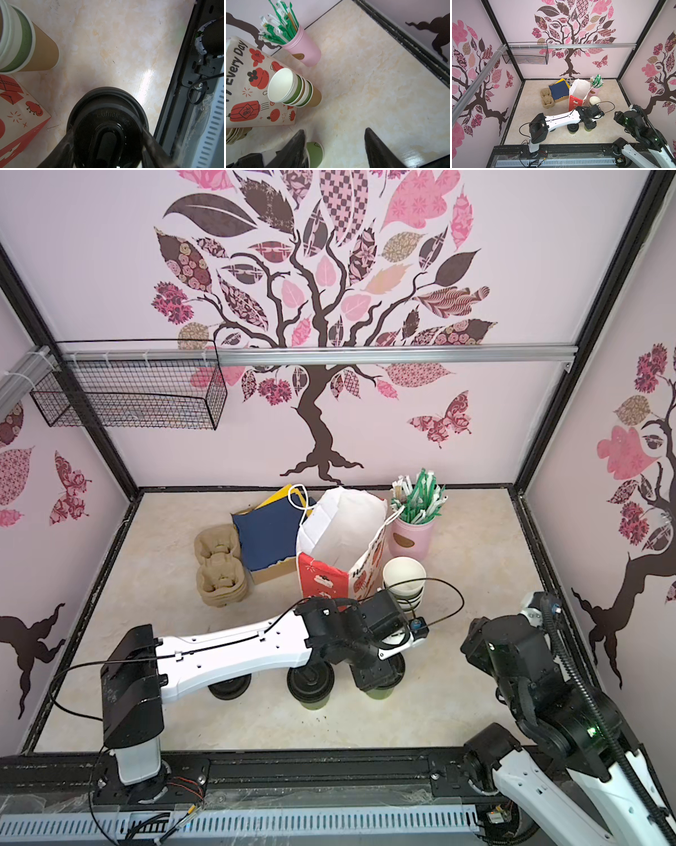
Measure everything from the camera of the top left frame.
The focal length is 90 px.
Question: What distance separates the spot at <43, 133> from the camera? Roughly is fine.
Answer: Its depth is about 8 inches.

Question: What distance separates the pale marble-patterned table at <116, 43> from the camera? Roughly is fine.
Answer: Its depth is about 8 inches.

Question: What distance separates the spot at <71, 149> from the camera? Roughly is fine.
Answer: Its depth is about 3 inches.

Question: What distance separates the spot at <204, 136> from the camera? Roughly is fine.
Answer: Its depth is about 9 inches.

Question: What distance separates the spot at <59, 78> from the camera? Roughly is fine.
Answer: Its depth is about 8 inches.

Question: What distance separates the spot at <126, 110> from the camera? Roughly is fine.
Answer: Its depth is about 3 inches.

